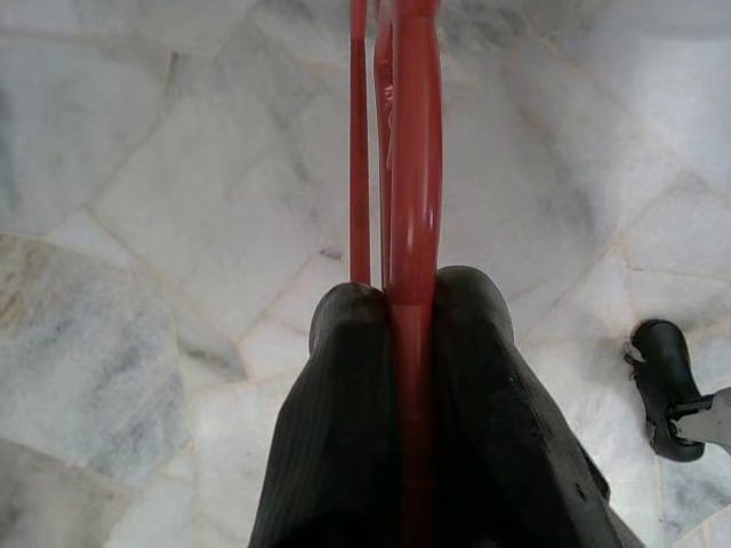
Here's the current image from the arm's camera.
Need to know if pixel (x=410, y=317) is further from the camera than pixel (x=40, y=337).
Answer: no
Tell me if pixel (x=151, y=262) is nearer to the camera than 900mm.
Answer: yes
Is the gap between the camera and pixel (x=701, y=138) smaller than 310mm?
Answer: no
